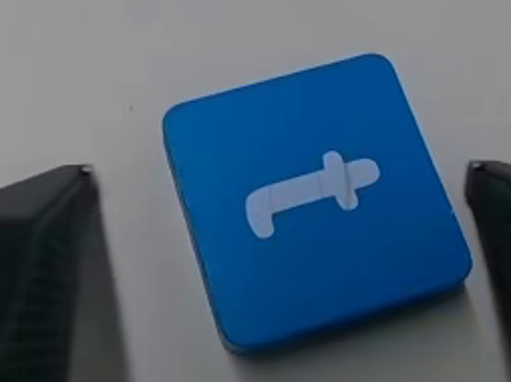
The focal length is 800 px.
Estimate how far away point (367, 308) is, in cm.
9.3
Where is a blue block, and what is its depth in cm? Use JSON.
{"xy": [320, 216], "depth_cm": 9.7}
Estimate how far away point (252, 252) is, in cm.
9.5
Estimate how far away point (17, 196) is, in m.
0.092
